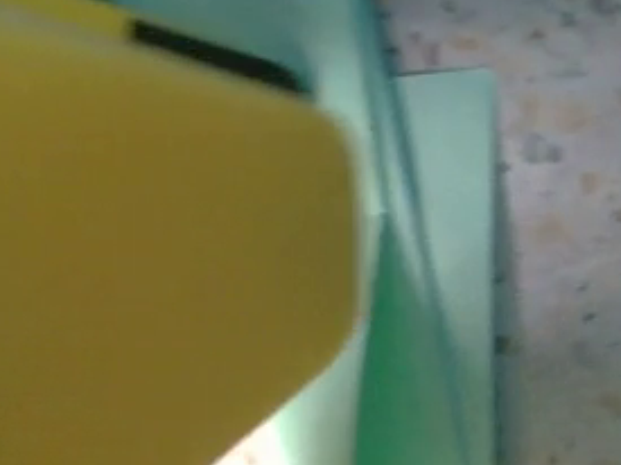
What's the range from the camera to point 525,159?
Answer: 9.6 cm
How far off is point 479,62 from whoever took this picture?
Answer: 9.8 cm
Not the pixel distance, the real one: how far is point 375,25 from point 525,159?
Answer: 2.3 cm
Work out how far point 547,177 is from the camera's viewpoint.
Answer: 9.5 cm
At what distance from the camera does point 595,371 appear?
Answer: 9.5 cm
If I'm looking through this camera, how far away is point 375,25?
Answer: 10.4 cm
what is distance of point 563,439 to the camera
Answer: 9.8 cm
